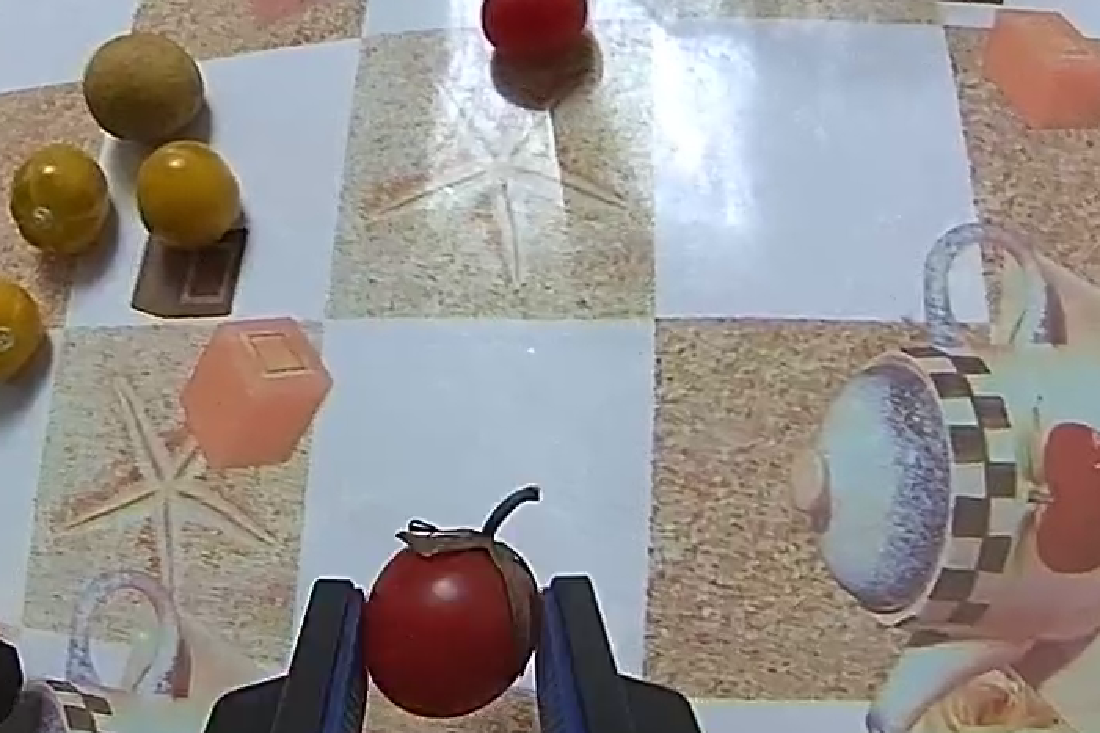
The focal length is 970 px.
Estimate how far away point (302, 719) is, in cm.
8.7
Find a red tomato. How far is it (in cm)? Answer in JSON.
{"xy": [534, 16], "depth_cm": 18.0}
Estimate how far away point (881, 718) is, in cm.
14.3
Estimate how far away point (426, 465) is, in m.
0.17
